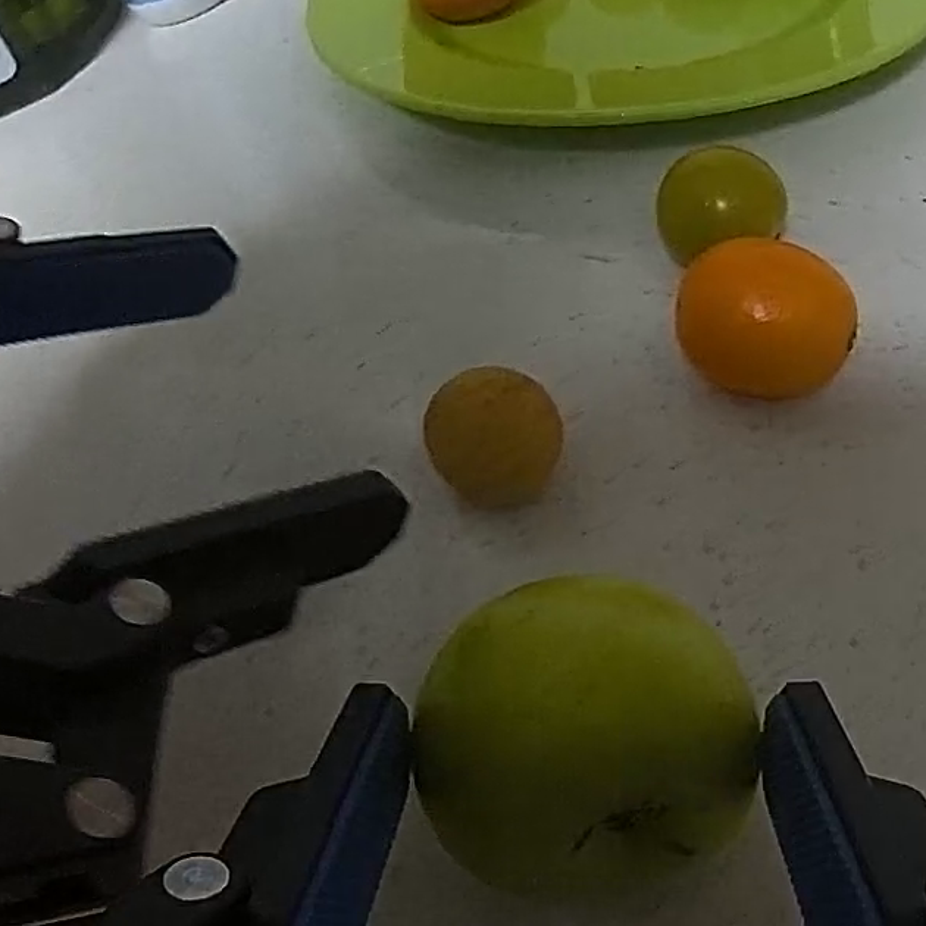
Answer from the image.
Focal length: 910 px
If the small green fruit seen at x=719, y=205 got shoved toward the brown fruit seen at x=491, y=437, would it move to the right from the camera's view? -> no
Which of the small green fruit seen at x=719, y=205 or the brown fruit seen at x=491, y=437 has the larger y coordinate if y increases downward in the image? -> the brown fruit
